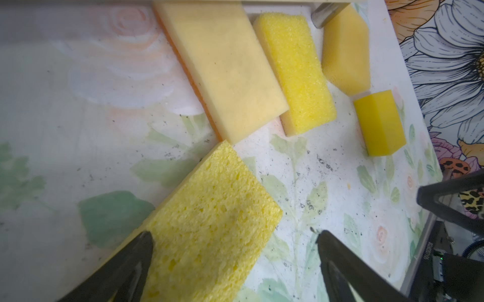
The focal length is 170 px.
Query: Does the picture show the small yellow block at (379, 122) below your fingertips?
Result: no
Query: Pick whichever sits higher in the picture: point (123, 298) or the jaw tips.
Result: the jaw tips
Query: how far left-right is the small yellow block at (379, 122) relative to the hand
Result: 20.7 centimeters right
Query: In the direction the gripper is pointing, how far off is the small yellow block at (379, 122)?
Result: 16.5 centimeters
